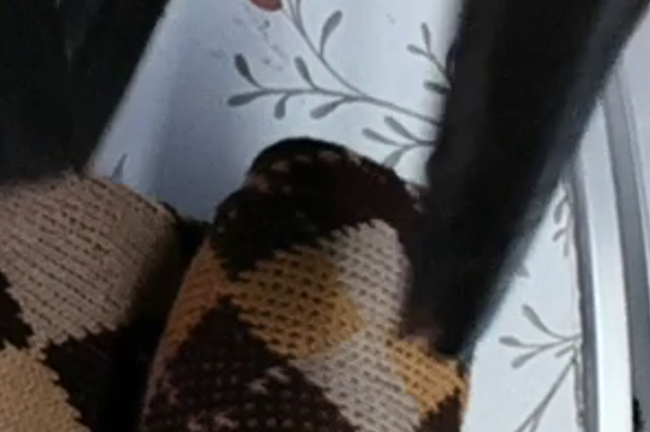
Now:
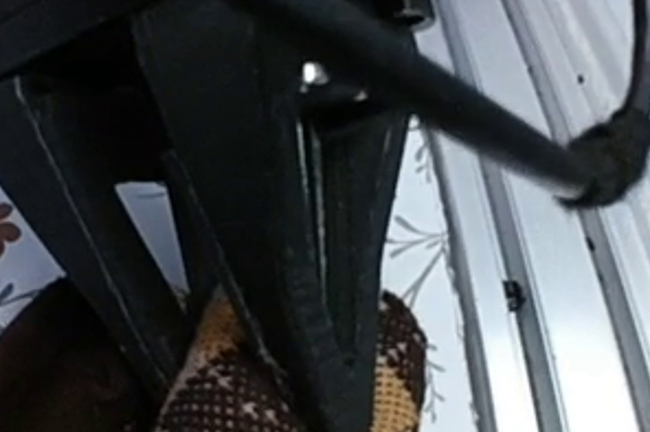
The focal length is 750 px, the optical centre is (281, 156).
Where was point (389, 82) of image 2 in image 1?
moved
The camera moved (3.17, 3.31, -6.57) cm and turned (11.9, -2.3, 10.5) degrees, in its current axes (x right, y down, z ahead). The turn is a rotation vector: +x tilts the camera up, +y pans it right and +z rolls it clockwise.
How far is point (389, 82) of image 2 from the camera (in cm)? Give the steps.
In image 1: it moved, so can't triangulate
Depth by eye ≈ 6.3 cm
